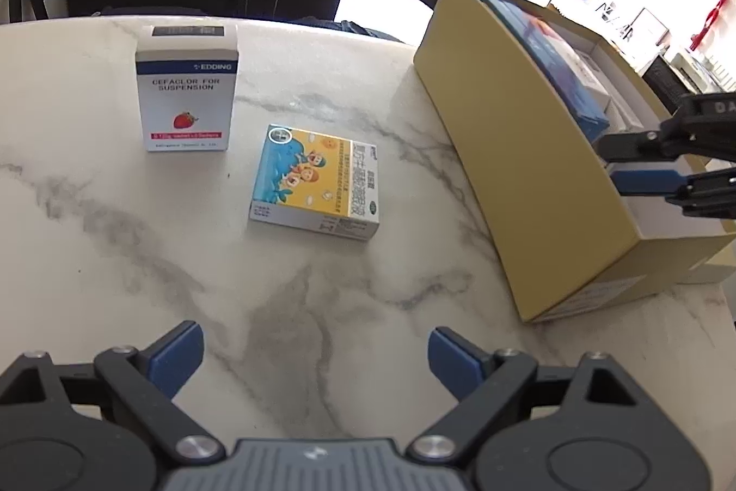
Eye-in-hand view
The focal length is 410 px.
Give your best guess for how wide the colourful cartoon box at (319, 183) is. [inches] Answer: 3 inches
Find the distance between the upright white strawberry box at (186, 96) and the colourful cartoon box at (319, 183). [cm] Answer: 10 centimeters
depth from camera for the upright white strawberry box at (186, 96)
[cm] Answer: 22 centimeters
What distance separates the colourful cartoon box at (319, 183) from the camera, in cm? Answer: 25 centimeters
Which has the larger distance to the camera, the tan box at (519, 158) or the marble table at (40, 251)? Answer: the tan box
